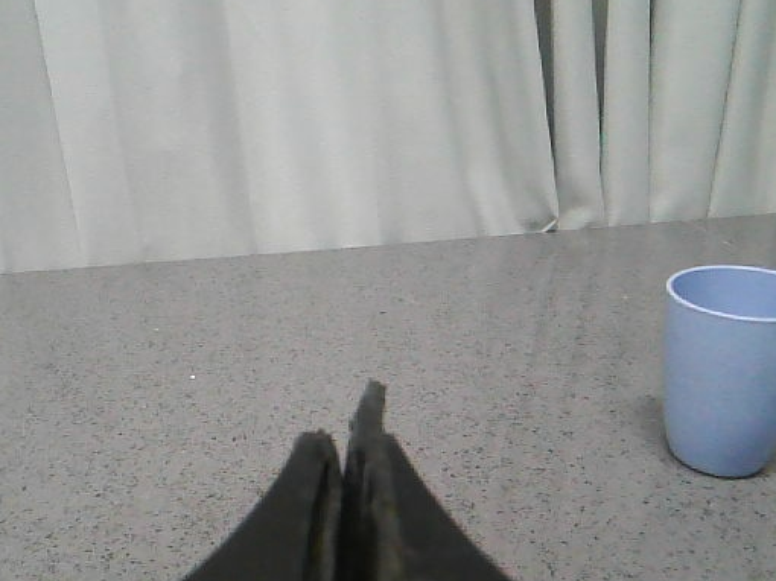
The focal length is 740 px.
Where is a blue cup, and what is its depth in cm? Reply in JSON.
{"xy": [743, 324], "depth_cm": 37.8}
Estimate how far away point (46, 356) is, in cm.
62.5
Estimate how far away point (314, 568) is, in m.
0.084
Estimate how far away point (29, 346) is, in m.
0.645
